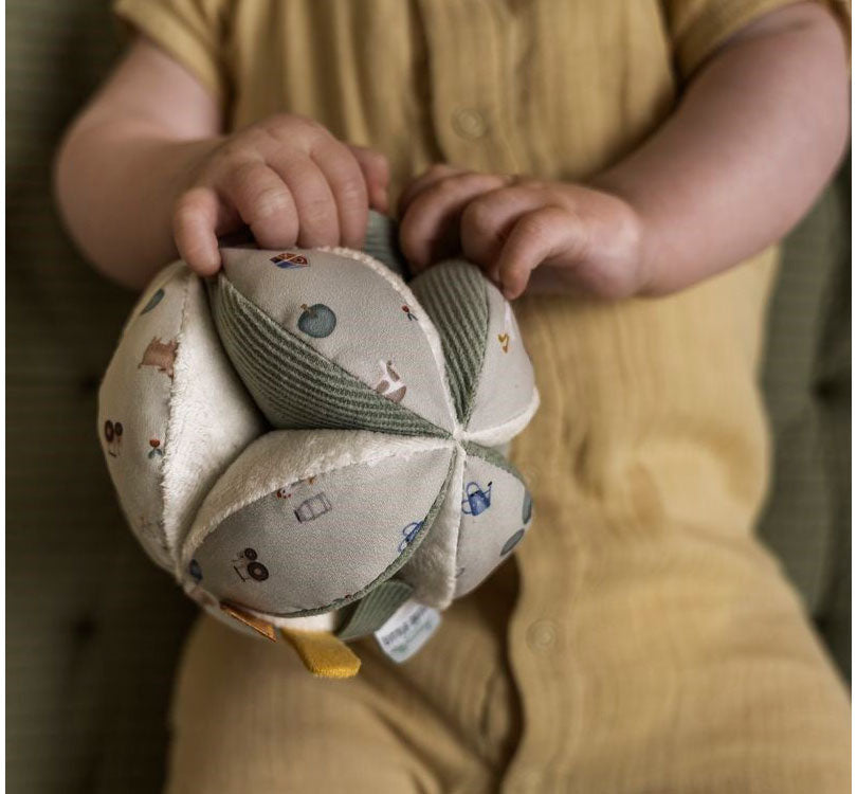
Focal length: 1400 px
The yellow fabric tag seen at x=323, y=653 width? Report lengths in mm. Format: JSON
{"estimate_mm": 13}
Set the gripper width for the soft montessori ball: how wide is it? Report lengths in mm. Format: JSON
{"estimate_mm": 118}
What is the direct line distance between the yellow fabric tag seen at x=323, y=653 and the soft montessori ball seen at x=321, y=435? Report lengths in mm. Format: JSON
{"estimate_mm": 69}
